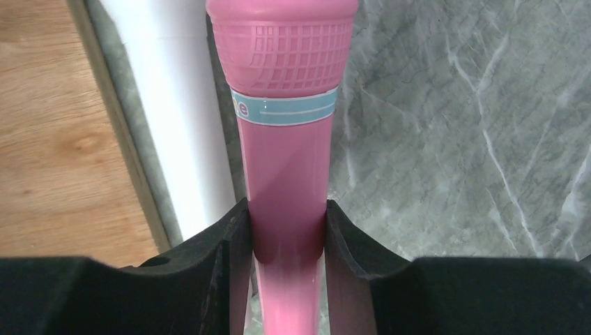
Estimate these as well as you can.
Prompt: Tell me which of the spot at pixel (288, 257) and the pink microphone @ (282, 84) sits nearer to the lens.
A) the spot at pixel (288, 257)
B) the pink microphone @ (282, 84)
Response: B) the pink microphone @ (282, 84)

Prompt: Give me the range from the camera to the white microphone @ (167, 105).
A) 4.5 cm
B) 13.8 cm
C) 7.9 cm
Response: B) 13.8 cm

Prompt: Can you tell if the spot at pixel (169, 61) is closer to the camera than the spot at pixel (322, 68)?
A) Yes
B) No
Response: B) No

Prompt: Report the point-to-point distance between the white microphone @ (167, 105) and the spot at pixel (356, 231).
A) 19.2 cm
B) 10.1 cm
Response: B) 10.1 cm

Prompt: Taking the spot at pixel (356, 231) as the closer one, how much farther is the spot at pixel (370, 65)?
A) 14.2 cm
B) 22.1 cm
C) 5.9 cm
D) 9.1 cm
Response: C) 5.9 cm

